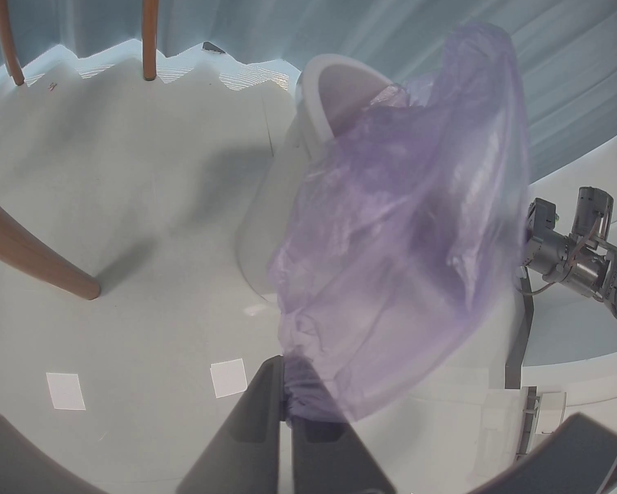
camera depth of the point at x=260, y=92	16.9 inches
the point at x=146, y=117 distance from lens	10.7 inches
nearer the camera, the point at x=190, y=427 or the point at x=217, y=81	the point at x=190, y=427
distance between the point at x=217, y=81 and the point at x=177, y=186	11.8 inches
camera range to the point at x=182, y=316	9.0 inches
